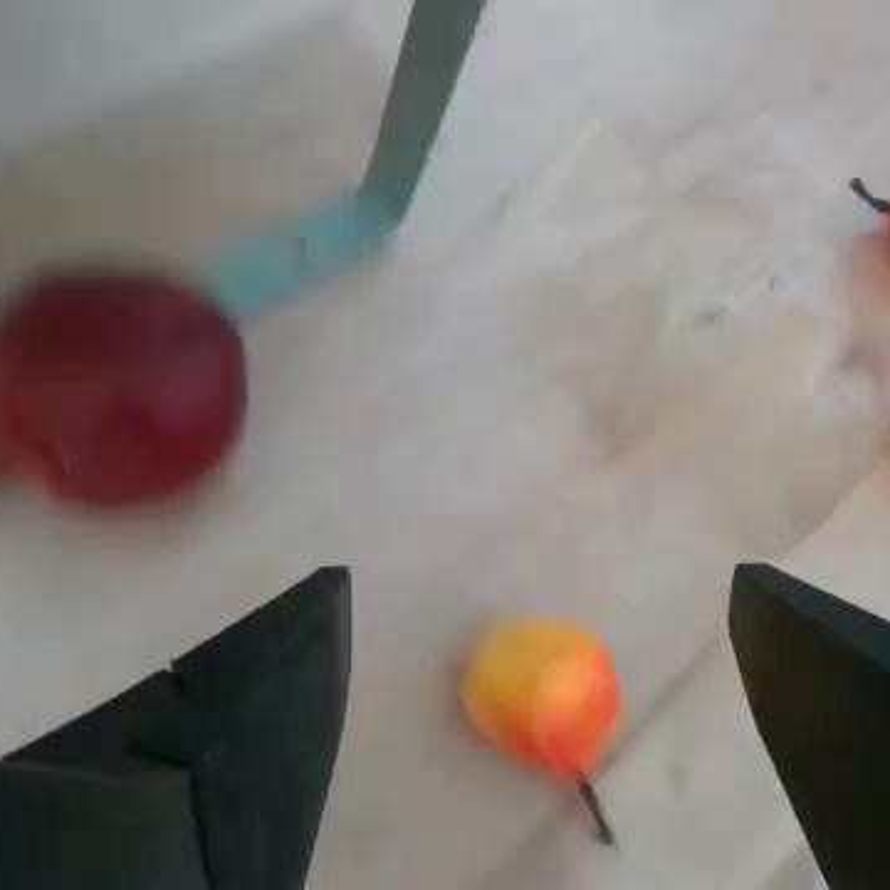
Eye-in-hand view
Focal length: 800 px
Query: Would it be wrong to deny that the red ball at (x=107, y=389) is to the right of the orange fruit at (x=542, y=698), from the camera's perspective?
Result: no
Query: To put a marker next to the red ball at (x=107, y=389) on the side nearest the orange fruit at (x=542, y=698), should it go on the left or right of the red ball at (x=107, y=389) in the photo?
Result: right
